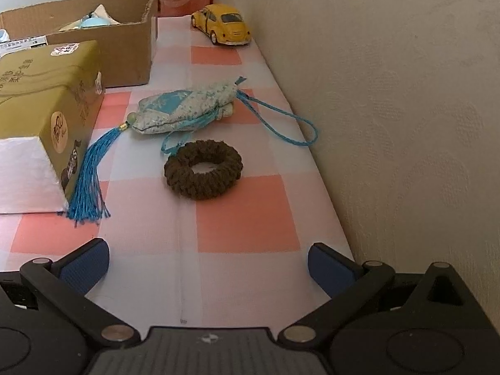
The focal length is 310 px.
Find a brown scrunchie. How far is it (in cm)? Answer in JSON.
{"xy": [198, 186], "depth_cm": 17.4}
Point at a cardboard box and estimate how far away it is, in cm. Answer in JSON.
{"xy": [7, 151], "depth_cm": 13.4}
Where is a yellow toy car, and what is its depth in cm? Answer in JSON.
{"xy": [221, 22], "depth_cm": 34.7}
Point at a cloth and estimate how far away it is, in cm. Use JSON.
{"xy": [223, 261], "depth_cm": 15.2}
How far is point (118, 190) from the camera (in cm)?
18.5
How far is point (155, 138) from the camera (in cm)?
22.2
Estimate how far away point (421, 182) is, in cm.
11.2
